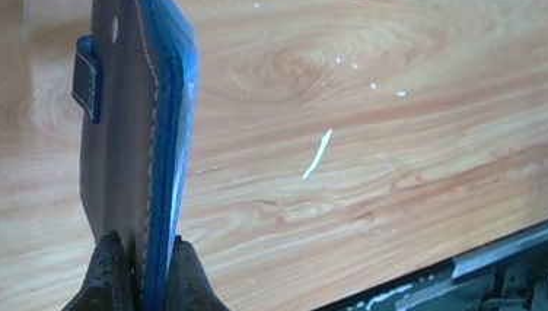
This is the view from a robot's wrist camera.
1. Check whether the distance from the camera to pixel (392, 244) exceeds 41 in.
Nope.
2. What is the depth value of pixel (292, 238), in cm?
The depth is 39.9 cm.
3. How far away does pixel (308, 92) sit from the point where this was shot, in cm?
About 37.2 cm from the camera.
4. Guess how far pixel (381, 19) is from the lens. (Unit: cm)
Looks like 39.1 cm.
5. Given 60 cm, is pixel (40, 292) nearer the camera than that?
Yep.
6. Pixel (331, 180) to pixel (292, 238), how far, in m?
Straight line: 0.044 m.
